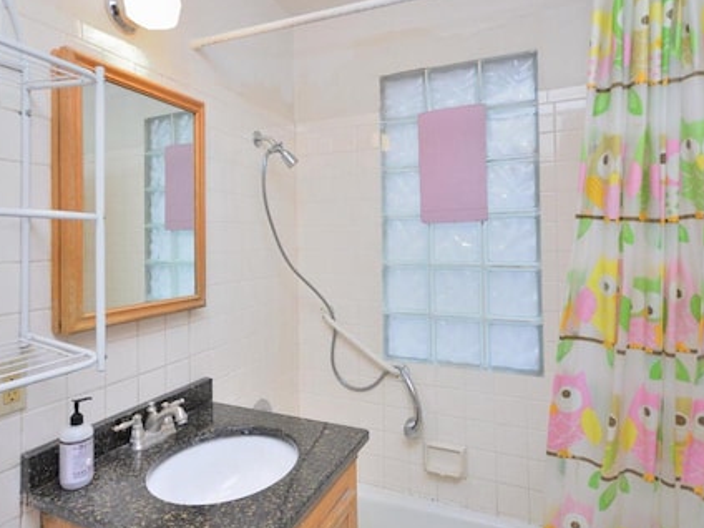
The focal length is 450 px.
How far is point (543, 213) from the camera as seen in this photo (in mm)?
1859

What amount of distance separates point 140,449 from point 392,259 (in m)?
1.28

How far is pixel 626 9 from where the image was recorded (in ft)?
3.81

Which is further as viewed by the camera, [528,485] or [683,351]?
[528,485]

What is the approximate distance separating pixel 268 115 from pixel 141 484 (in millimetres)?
1487

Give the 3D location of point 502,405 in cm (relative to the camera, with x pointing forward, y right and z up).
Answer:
(197, 59, -56)

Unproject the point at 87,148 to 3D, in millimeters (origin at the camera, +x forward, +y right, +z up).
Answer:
(1045, -675, 294)

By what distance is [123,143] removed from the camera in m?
1.21

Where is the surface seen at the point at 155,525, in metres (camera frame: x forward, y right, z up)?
(0.90, -0.40, -0.52)

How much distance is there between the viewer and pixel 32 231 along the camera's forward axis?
3.13 feet

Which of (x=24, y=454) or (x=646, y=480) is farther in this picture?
(x=646, y=480)

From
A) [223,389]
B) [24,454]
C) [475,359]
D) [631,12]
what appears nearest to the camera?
[24,454]

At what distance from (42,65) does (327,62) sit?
4.64 feet

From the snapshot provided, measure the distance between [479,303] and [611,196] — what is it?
888mm

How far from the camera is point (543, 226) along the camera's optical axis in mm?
1860

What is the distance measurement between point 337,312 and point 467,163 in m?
0.89

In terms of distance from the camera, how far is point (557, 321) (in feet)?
6.16

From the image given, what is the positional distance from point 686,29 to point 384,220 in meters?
1.21

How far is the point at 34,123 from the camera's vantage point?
0.94m

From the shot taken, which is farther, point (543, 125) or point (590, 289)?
point (543, 125)

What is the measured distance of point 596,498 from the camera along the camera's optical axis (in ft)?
4.06

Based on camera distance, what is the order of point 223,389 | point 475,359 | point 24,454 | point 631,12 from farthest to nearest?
point 475,359, point 223,389, point 631,12, point 24,454

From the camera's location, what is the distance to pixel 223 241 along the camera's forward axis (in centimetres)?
167
